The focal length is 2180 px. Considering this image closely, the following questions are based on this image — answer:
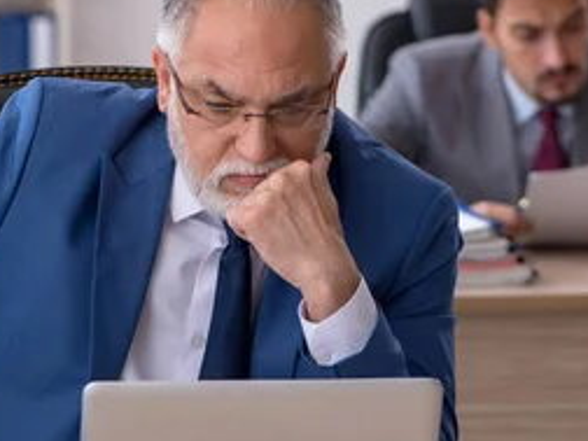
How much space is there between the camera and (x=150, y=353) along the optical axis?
7.33 feet

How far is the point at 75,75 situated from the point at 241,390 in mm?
910

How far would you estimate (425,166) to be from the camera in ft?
12.4

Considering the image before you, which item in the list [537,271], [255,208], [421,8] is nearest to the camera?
[255,208]

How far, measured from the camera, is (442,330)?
7.15 ft

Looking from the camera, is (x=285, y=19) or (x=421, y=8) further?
(x=421, y=8)

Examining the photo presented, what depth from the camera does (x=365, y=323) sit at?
2000 millimetres

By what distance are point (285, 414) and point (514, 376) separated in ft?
4.98

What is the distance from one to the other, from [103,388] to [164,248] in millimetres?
573

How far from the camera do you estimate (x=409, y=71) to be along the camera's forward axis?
3.80 metres

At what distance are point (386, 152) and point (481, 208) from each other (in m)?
1.27

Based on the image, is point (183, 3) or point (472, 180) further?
point (472, 180)

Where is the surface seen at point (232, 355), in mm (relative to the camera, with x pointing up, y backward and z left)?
(-135, -2178, 62)

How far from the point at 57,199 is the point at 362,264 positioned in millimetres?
314

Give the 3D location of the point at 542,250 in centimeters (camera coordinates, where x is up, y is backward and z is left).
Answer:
(-5, -355, -40)

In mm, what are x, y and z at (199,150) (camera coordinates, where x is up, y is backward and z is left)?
(67, -2077, 90)

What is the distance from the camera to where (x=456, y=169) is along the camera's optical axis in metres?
3.74

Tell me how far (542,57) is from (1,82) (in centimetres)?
143

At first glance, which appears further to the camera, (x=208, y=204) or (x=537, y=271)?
(x=537, y=271)

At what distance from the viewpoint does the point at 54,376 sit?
218 centimetres

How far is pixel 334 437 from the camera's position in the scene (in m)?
1.71

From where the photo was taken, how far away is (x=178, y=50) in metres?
2.06

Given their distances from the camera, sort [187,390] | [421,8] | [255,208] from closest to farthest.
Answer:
[187,390] → [255,208] → [421,8]
